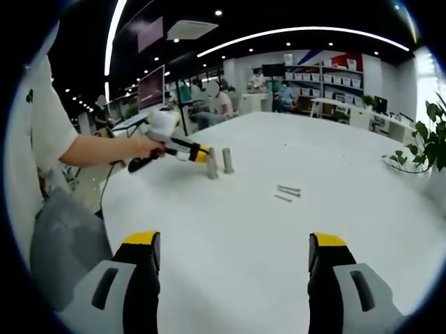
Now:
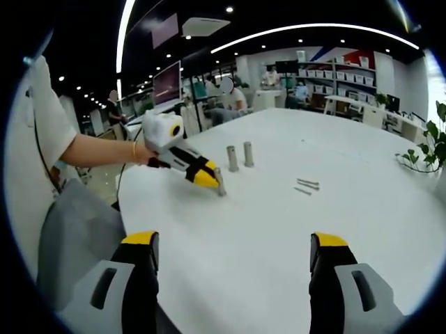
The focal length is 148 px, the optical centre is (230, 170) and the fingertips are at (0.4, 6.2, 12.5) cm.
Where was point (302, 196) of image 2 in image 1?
[283, 203]
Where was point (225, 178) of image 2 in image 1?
[205, 184]
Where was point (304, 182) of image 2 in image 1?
[284, 189]
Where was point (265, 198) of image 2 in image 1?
[244, 206]
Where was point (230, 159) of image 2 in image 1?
[208, 166]
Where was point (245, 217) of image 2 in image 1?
[224, 225]
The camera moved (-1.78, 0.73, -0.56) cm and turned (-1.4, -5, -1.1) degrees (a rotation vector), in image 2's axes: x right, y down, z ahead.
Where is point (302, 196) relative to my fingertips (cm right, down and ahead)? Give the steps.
Same point in image 1: (283, 203)
Lens distortion: small
Without the rotation = (283, 203) rotated by (1.4, 5, 1.1) degrees = (297, 202)
Disparity in y = 202 - 196 = 6 px, too small to triangulate
Depth ≈ 26.4 cm
Right of the camera ≈ 14.3 cm
Down from the camera ≈ 5.2 cm
From the fingertips = (right, down, depth) - fingertips = (14.3, 5.2, 26.4) - (0.4, 6.2, 12.5) = (13.9, -1.0, 13.9) cm
Between the fingers? no
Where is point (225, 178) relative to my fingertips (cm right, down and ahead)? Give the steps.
Same point in image 1: (205, 184)
Lens distortion: small
Without the rotation = (205, 184) rotated by (1.4, 5, 1.1) degrees = (218, 180)
Disparity in x = 218 - 225 = -7 px, too small to triangulate
Depth ≈ 35.7 cm
Right of the camera = (x - centre x) × depth / focal length = (225 - 230) × 35.7 / 148 = -1.2 cm
Down from the camera = (y - centre y) × depth / focal length = (178 - 170) × 35.7 / 148 = 1.9 cm
From the fingertips = (right, down, depth) - fingertips = (-1.2, 1.9, 35.7) - (0.4, 6.2, 12.5) = (-1.6, -4.3, 23.2) cm
Between the fingers? no
